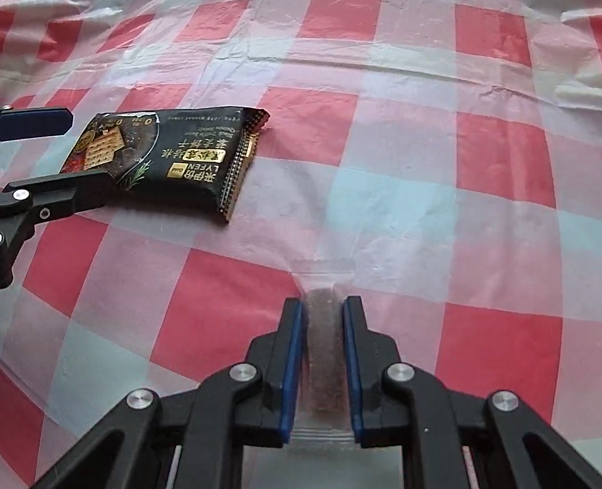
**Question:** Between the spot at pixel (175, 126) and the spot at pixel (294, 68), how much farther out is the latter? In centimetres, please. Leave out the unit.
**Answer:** 2.8

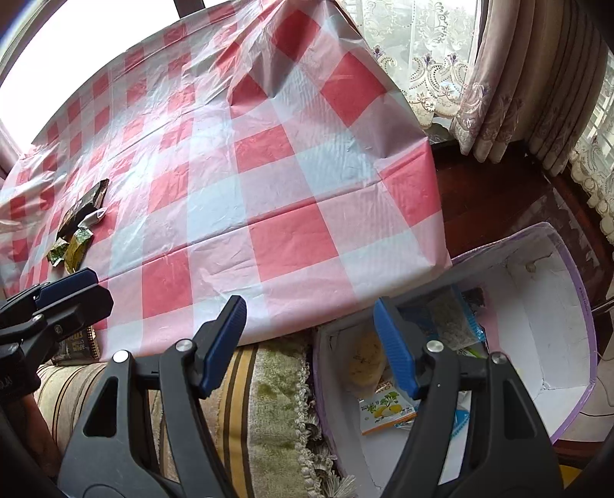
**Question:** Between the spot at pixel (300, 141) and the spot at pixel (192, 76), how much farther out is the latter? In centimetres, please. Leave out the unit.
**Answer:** 9.8

